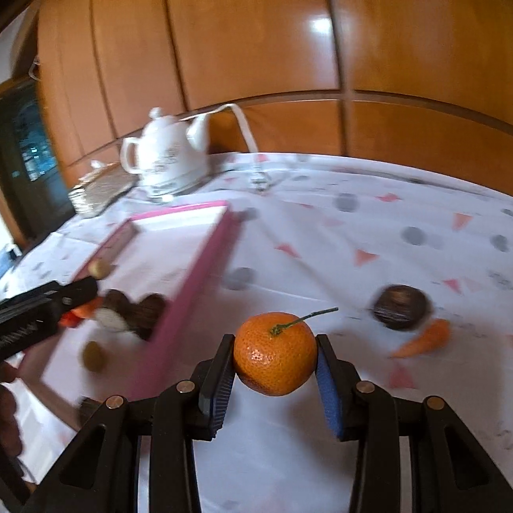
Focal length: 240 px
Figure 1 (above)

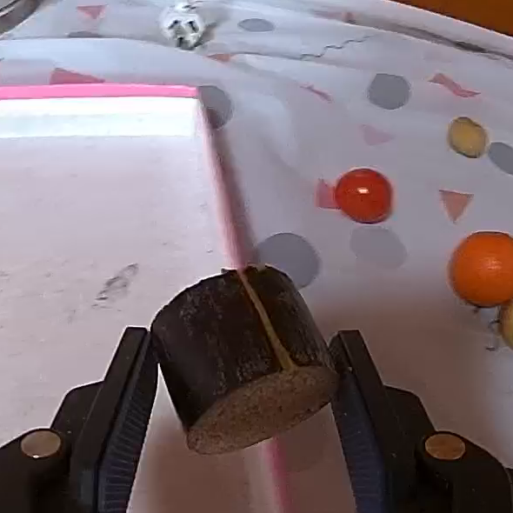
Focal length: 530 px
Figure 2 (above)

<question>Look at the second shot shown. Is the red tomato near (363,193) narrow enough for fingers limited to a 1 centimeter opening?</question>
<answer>No.</answer>
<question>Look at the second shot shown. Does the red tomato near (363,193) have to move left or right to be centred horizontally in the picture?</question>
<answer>Left.</answer>
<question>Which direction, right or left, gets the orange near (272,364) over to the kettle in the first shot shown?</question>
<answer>Left.</answer>
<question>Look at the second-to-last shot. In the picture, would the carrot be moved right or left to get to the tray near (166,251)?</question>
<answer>Left.</answer>
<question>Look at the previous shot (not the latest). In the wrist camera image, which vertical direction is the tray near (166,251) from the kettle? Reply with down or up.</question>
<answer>Down.</answer>
